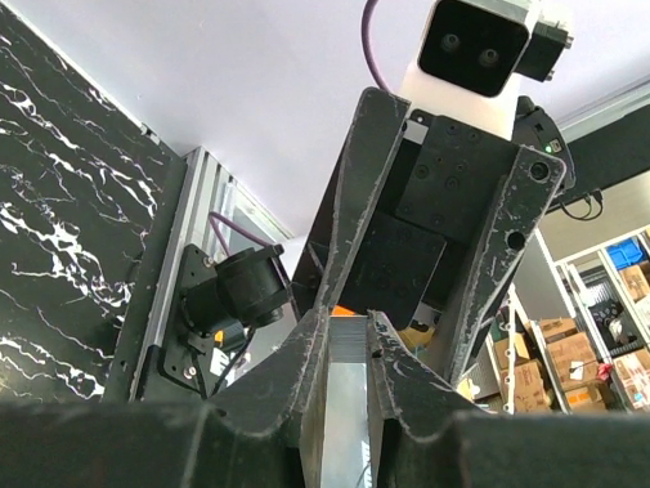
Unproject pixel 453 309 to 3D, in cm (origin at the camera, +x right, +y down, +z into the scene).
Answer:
(5.2, 2.6, 19.8)

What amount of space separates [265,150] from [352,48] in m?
0.229

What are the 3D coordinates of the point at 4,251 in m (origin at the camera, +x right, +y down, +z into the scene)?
(-0.291, 0.007, 0.467)

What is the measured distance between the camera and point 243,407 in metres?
0.076

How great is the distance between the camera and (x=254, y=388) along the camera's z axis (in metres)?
0.086

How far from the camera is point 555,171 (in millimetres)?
208

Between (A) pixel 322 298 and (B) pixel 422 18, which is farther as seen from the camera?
(B) pixel 422 18

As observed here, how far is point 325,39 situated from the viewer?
2.338 feet

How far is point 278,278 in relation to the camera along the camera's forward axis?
1.848ft

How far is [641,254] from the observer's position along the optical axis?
342.1 cm

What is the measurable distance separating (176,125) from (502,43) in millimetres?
675

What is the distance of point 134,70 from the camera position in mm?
726

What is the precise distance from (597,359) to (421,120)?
3.611 m

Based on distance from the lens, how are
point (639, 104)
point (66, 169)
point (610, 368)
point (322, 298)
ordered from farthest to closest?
point (610, 368) > point (639, 104) > point (66, 169) > point (322, 298)

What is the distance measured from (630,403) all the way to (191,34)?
135.48 inches

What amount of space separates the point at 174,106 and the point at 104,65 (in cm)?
11.0

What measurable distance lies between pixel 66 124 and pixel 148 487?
66.0cm

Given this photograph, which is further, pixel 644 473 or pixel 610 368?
pixel 610 368

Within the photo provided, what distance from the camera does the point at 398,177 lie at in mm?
237

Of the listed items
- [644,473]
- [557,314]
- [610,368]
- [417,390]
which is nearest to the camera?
[644,473]

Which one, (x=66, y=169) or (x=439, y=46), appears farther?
(x=66, y=169)

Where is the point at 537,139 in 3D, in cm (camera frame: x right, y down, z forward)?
(12.5, -6.1, 28.9)

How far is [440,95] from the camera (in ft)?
0.777
